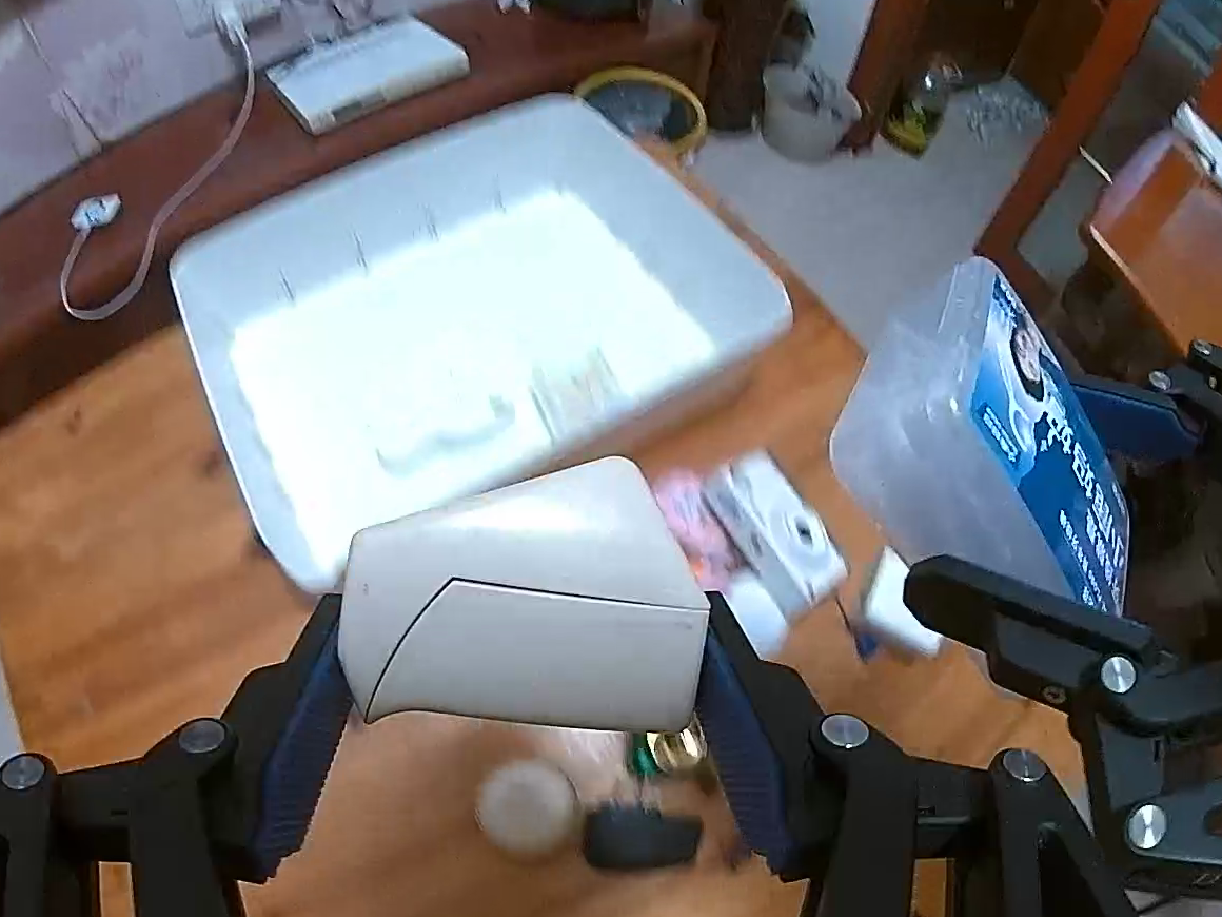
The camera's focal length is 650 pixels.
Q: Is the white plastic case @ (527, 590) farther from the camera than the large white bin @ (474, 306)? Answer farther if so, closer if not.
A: closer
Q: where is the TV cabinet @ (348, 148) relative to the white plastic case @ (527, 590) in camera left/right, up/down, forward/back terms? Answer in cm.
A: 26.9 left, 48.7 up, 82.3 forward
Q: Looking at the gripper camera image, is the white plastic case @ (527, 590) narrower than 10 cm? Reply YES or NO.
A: YES
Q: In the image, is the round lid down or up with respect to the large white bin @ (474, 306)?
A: down
